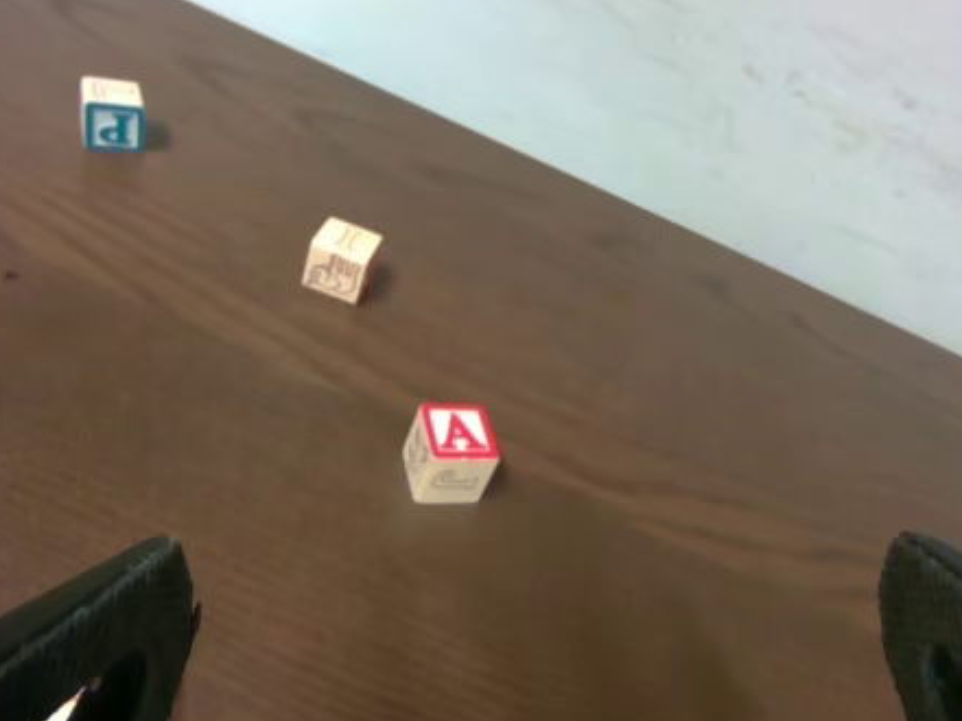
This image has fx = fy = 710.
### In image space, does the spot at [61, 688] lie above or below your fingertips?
Below

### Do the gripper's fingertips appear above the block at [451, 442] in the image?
No

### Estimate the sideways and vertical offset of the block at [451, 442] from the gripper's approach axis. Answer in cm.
Left: 3.1 cm, then down: 8.9 cm

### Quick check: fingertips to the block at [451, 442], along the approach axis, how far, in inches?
6.8 in

